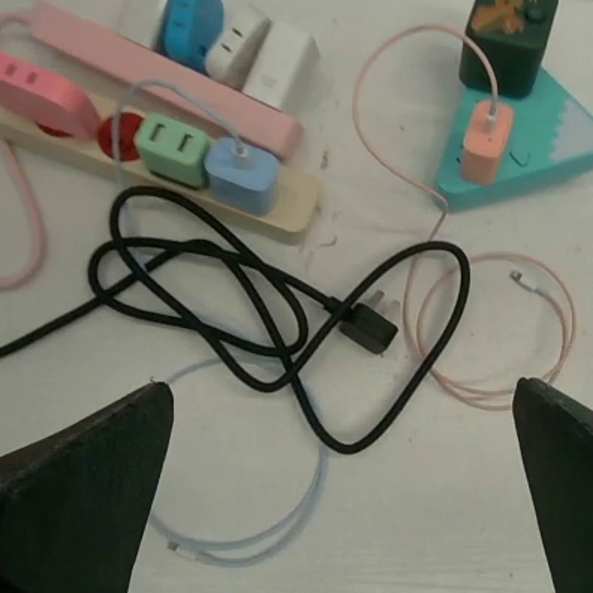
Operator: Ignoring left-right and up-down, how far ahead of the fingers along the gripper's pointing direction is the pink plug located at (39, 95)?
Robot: 0.231 metres
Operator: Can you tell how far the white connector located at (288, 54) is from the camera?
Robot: 0.398 metres
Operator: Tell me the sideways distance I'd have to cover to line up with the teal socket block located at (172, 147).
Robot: left by 0.114 metres
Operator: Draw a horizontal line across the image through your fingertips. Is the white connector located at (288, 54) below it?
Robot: no
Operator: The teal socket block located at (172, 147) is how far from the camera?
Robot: 0.355 metres
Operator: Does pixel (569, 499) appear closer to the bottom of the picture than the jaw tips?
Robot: yes
